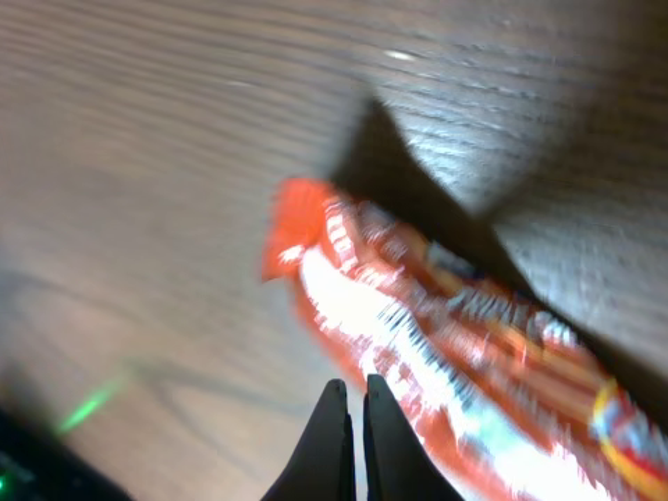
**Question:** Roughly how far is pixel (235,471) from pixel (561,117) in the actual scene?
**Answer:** 214 millimeters

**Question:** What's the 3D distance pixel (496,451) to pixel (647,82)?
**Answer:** 78 millimeters

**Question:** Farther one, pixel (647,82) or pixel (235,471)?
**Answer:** pixel (235,471)

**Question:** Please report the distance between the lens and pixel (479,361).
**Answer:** 99 millimeters

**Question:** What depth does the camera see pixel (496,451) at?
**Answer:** 96 millimeters

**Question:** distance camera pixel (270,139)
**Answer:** 121 millimeters

